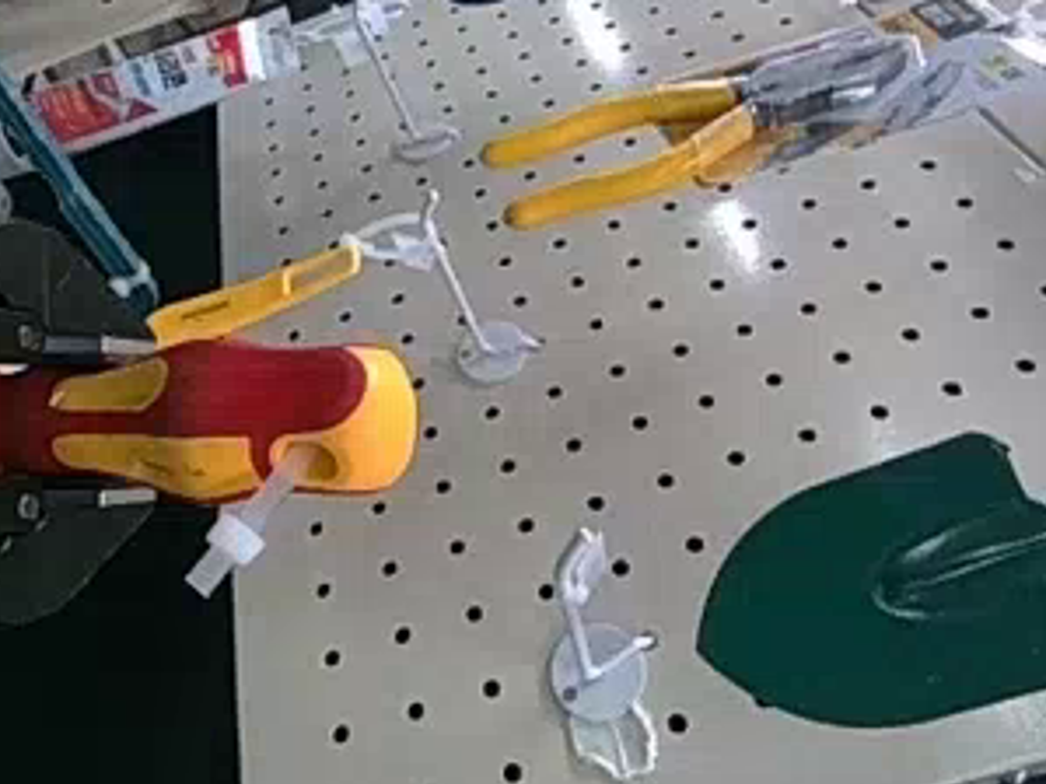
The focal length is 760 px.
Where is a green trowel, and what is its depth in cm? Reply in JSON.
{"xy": [897, 610], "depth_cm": 18.6}
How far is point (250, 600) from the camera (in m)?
0.318
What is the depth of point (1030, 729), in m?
0.232
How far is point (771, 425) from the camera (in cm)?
30.5
